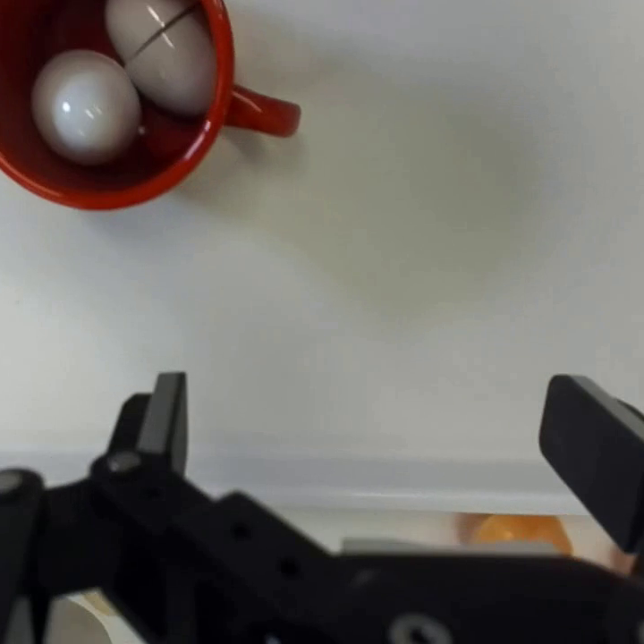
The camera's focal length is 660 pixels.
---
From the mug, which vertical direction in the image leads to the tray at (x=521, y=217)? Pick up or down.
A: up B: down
B
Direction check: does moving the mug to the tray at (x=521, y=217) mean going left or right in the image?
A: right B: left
A
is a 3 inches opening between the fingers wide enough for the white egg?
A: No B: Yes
B
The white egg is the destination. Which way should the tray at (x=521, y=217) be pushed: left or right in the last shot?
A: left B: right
A
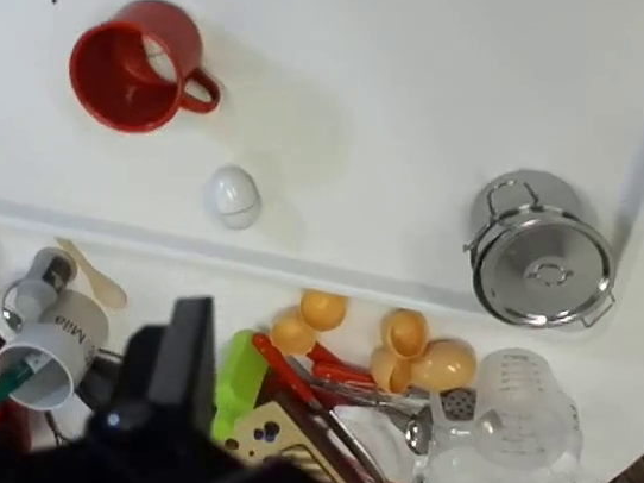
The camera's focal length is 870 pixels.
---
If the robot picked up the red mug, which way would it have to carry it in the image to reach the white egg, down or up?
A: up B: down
B
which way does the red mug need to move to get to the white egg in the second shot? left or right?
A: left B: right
B
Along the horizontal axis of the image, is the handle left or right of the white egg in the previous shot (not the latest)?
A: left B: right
B
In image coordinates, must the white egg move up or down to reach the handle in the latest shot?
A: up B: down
A
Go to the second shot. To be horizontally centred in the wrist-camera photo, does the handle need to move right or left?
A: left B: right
B
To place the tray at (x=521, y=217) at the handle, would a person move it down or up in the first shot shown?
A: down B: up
B
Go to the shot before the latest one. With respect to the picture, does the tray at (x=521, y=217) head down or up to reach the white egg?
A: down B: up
B
